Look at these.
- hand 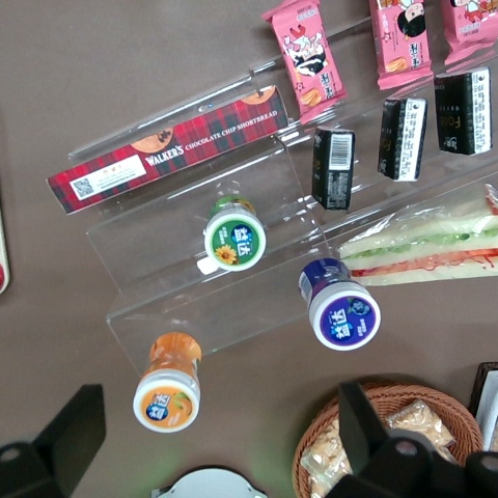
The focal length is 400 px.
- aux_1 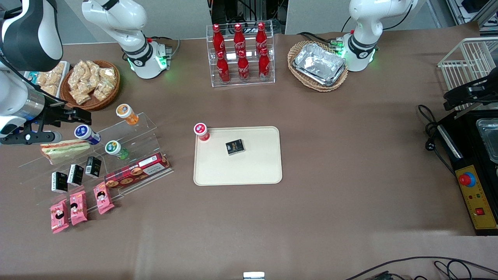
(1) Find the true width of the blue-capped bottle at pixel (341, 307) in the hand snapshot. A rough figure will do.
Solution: 2 inches
